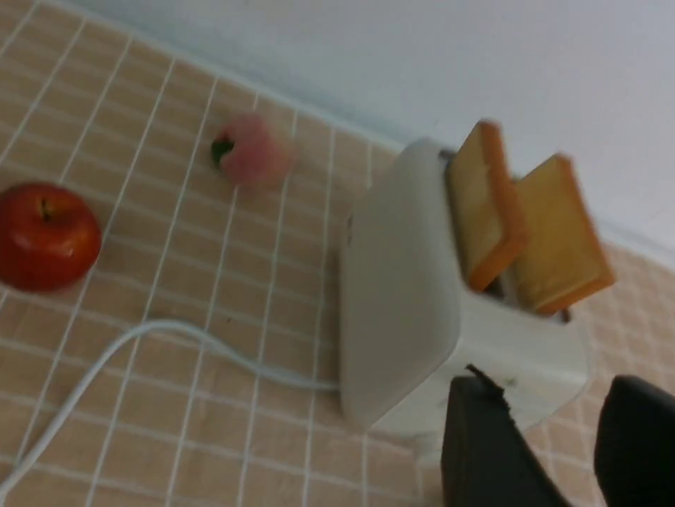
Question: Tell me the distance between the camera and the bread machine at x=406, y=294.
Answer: ~0.439 meters

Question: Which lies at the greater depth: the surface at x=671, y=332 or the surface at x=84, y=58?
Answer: the surface at x=671, y=332

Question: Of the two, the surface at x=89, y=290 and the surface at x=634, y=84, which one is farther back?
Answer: the surface at x=634, y=84

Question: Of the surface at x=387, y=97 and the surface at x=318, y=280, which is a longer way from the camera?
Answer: the surface at x=387, y=97

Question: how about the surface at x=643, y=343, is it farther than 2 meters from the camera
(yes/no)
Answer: no

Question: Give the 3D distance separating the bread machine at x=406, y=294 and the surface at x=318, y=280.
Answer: ~0.187 meters

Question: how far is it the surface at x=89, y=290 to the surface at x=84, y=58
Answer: ~0.268 meters

